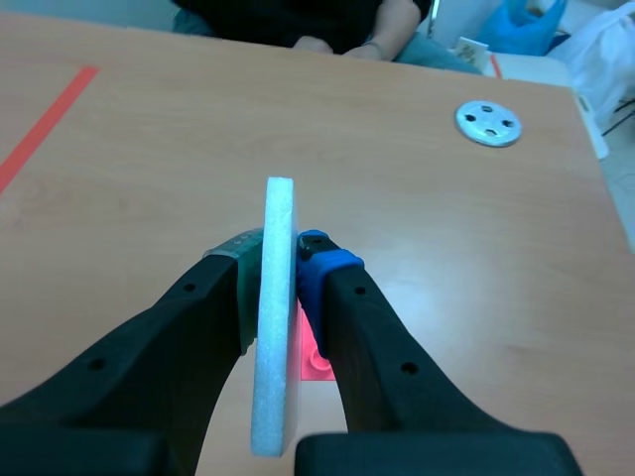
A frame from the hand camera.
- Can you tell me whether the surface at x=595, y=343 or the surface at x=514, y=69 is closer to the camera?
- the surface at x=595, y=343
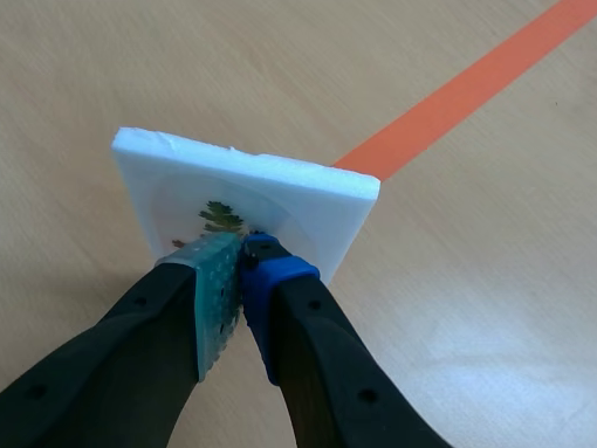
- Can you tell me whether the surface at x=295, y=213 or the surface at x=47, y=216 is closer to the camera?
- the surface at x=295, y=213
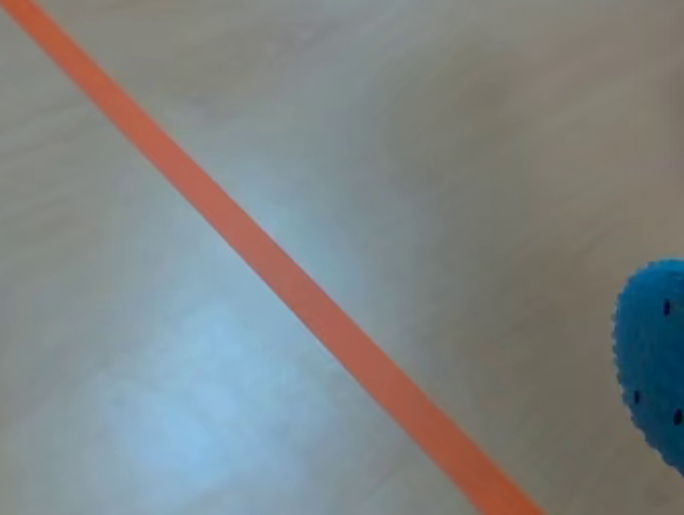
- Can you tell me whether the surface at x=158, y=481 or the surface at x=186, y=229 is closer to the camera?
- the surface at x=158, y=481
